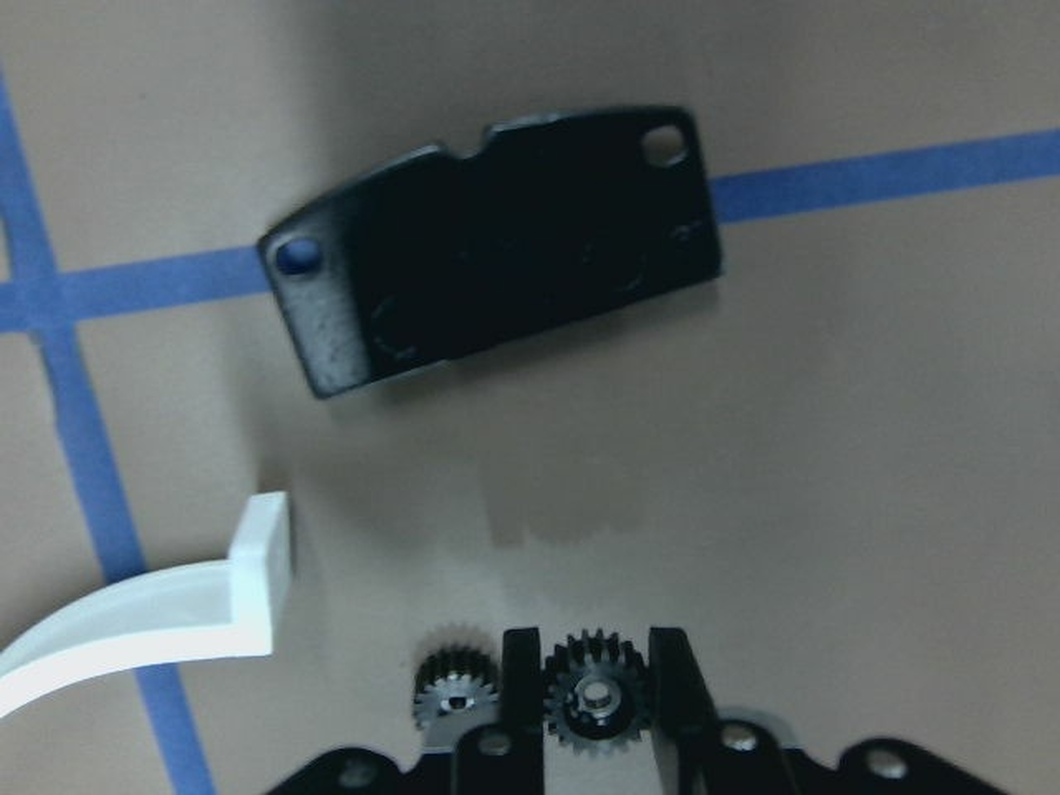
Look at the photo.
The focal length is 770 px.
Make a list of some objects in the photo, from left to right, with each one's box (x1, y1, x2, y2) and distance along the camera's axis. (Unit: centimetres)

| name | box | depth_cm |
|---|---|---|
| white plastic part | [0, 492, 292, 717] | 15.2 |
| black plastic part | [258, 108, 720, 398] | 15.2 |

